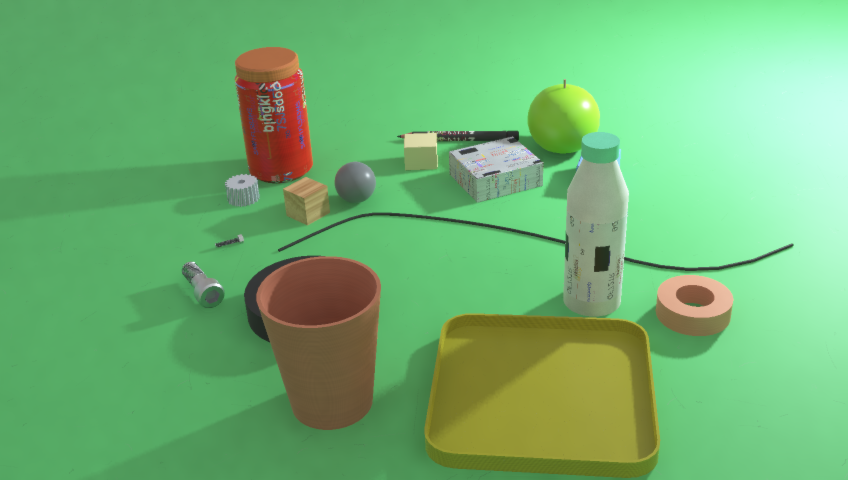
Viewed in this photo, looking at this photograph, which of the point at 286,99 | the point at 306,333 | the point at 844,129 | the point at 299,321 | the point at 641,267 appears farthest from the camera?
the point at 844,129

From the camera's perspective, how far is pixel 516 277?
91.3 centimetres

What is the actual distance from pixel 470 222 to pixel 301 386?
32.3 cm

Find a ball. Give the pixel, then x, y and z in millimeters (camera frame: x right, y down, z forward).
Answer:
[355,182], at (-69, -58, 1013)

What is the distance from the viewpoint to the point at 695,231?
3.169 feet

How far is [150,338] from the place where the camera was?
85.9cm

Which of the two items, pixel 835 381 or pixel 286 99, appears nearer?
pixel 835 381

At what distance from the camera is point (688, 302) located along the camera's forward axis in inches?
34.19

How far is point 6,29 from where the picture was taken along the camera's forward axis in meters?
1.54

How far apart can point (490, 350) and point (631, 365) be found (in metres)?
0.11

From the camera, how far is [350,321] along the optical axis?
2.269 feet

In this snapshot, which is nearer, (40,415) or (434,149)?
(40,415)

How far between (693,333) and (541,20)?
0.76 metres

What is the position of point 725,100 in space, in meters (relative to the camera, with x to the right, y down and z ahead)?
(0.366, -0.169, 1.214)

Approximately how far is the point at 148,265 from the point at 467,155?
1.131 ft

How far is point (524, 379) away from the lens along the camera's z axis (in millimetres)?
787

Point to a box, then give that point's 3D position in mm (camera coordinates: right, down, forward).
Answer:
(495,169), at (74, -72, 1029)

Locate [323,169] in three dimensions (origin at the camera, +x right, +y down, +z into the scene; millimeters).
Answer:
(-111, -78, 1108)

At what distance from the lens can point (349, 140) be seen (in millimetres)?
1166
